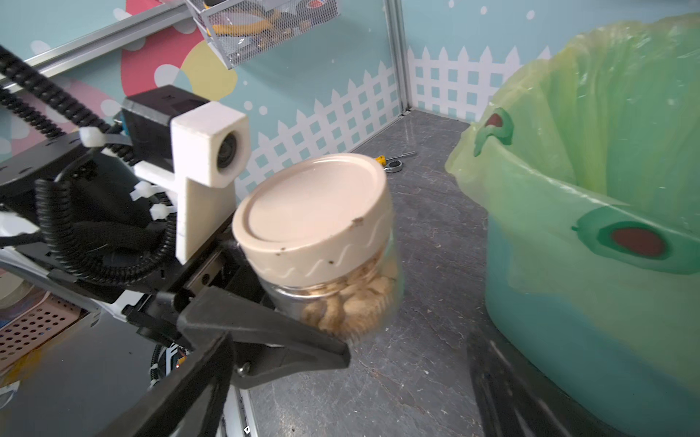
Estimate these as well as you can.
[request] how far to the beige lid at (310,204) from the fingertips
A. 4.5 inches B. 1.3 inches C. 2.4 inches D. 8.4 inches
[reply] C
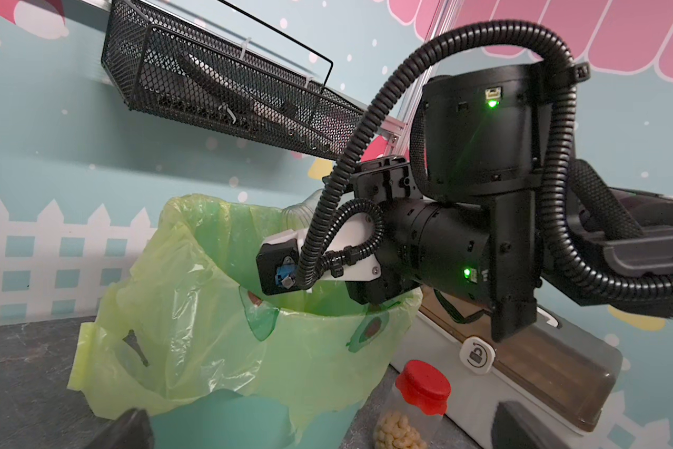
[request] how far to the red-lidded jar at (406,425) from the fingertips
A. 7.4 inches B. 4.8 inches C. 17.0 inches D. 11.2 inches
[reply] C
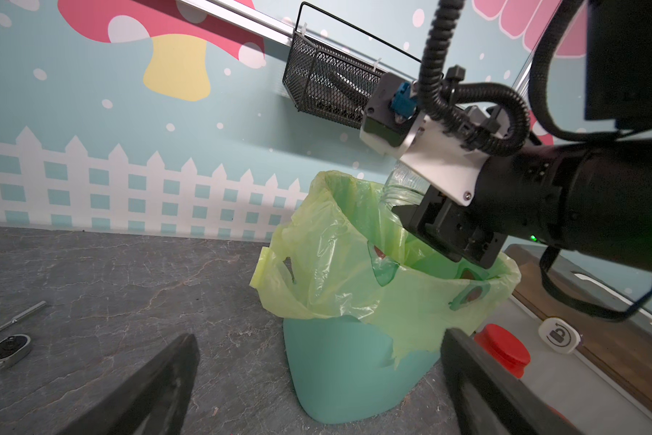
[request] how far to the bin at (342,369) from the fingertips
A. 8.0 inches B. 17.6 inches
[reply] A
